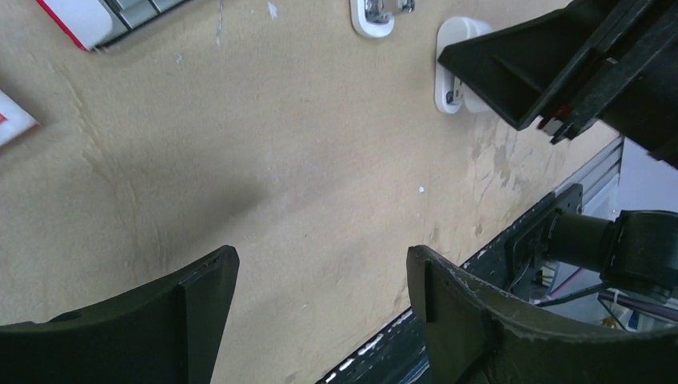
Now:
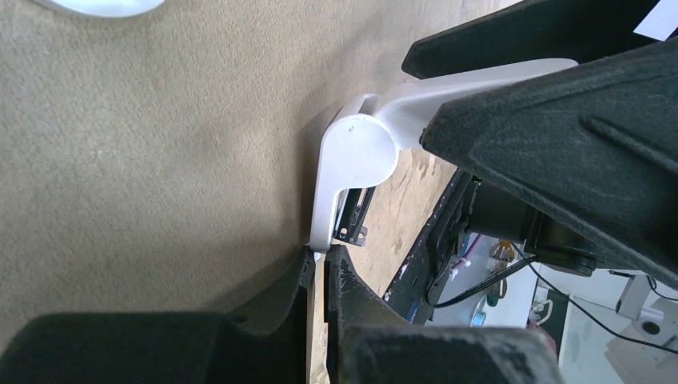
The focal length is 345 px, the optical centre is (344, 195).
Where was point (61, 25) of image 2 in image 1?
[357, 39]
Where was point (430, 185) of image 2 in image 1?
[510, 198]
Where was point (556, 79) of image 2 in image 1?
moved
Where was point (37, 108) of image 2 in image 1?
[345, 62]
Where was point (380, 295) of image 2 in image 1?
[459, 262]
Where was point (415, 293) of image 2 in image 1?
[491, 285]
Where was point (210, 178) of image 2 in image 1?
[383, 111]
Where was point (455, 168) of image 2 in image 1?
[538, 199]
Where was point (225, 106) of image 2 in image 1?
[394, 82]
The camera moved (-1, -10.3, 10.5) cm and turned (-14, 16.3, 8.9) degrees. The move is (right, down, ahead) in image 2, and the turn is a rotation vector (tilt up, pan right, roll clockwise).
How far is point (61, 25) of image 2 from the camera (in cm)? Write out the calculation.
Same point in image 1: (357, 39)
Lens distortion: small
Without the rotation = (357, 39) rotated by (14, -16.3, -8.9) degrees = (213, -80)
Shift in x = 213 − 61 = 152 px
Pixels from centre = 213 − 344 = -131 px
Depth = (focal length × move right − pixels from centre × move ahead) ÷ shift = (345 × (-1) − (-131) × 10.5) ÷ 152 = (-345 − (-1375.5)) ÷ 152 = 1030.5 ÷ 152 = 6.8 cm
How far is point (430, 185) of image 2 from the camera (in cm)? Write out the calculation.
Same point in image 1: (510, 198)
Lens distortion: small
Without the rotation = (510, 198) rotated by (14, -16.3, -8.9) degrees = (397, 98)
Shift in y = 98 − 185 = -87 px
Pixels from centre = 98 − 195 = -97 px
Depth = (focal length × move down − pixels from centre × move ahead) ÷ shift = (345 × (-10.3) − (-97) × 10.5) ÷ (-87) = (-3553.5 − (-1018.5)) ÷ (-87) = -2535 ÷ (-87) = 29.1 cm
